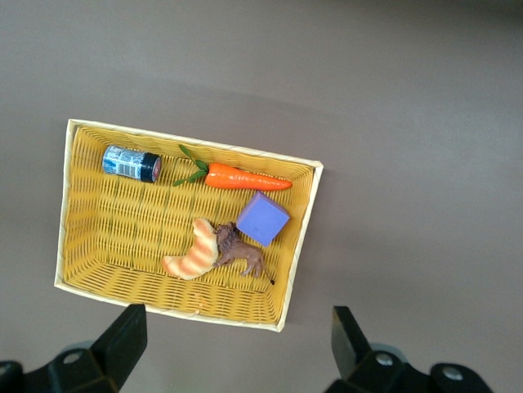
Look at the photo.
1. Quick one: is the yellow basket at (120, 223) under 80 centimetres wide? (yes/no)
yes
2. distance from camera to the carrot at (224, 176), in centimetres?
Around 51.9 centimetres.
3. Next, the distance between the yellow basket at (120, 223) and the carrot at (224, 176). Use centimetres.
Roughly 21.1 centimetres in a straight line.
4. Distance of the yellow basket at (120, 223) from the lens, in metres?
About 0.561 metres from the camera.
